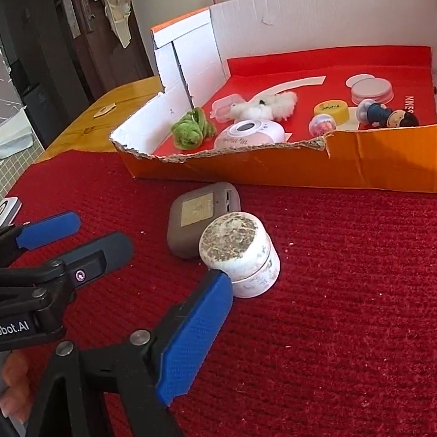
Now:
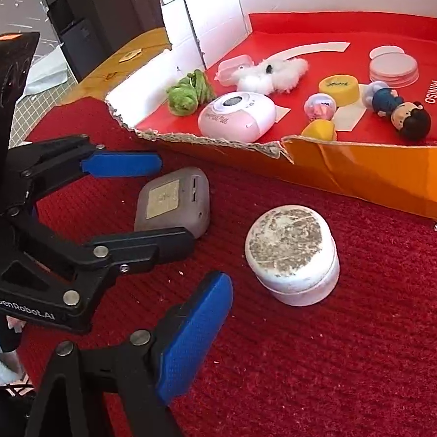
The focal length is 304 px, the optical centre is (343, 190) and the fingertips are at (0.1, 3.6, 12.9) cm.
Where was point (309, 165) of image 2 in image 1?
[341, 157]
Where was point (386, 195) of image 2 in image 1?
[401, 178]
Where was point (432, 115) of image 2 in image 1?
[418, 118]
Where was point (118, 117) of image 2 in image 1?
[132, 150]
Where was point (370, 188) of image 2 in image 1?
[390, 172]
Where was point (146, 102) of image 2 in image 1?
[146, 143]
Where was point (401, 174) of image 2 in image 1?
[416, 151]
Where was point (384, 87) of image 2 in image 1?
[373, 103]
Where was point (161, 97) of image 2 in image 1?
[161, 137]
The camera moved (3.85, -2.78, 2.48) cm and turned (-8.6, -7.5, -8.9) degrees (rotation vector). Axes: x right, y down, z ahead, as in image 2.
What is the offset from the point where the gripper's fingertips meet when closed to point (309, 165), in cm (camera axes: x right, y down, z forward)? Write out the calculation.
Match in image 1: (341, 157)
Lens distortion: small
With the camera's turn undone = (341, 157) rotated by (8.6, 7.5, 8.9) degrees = (390, 113)
Parallax in x = 390 − 309 = 81 px
Pixels from centre = 390 − 343 = 47 px
Depth = (focal length × move right − pixels from centre × move ahead) ÷ parallax = (304 × 3.85 − 47 × 2.48) ÷ 81 = (1170.4 − 116.56) ÷ 81 = 1053.84 ÷ 81 = 13.0 cm
Right of the camera = (x − centre x) × depth ÷ focal length = (309 − 343) × 13.0 ÷ 304 = -1.5 cm
Down from the camera = (y − centre y) × depth ÷ focal length = (165 − 190) × 13.0 ÷ 304 = -1.1 cm
From the fingertips = (right, down, depth) − fingertips = (-1.5, -1.1, 13.0) − (0.1, 3.6, 12.9) = (-1.6, -4.7, 0.1) cm
Is that point where the fingertips would close? no
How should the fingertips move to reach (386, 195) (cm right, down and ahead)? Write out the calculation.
Match in image 1: (401, 178)
Lens distortion: small
With the camera's turn undone = (401, 178) rotated by (8.6, 7.5, 8.9) degrees = (450, 143)
Parallax in x = 450 − 386 = 64 px
Pixels from centre = 450 − 343 = 107 px
Depth = (focal length × move right − pixels from centre × move ahead) ÷ parallax = (304 × 3.85 − 107 × 2.48) ÷ 64 = (1170.4 − 265.36) ÷ 64 = 905.04 ÷ 64 = 14.1 cm
Right of the camera = (x − centre x) × depth ÷ focal length = (386 − 343) × 14.1 ÷ 304 = 2.0 cm
Down from the camera = (y − centre y) × depth ÷ focal length = (195 − 190) × 14.1 ÷ 304 = 0.2 cm
From the fingertips = (right, down, depth) − fingertips = (2.0, 0.2, 14.1) − (0.1, 3.6, 12.9) = (1.9, -3.4, 1.2) cm
Is that point where the fingertips would close? no
